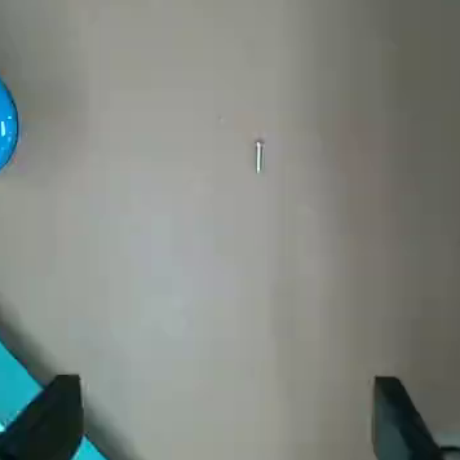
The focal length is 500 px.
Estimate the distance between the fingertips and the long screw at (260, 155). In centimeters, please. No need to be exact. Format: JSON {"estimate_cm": 43}
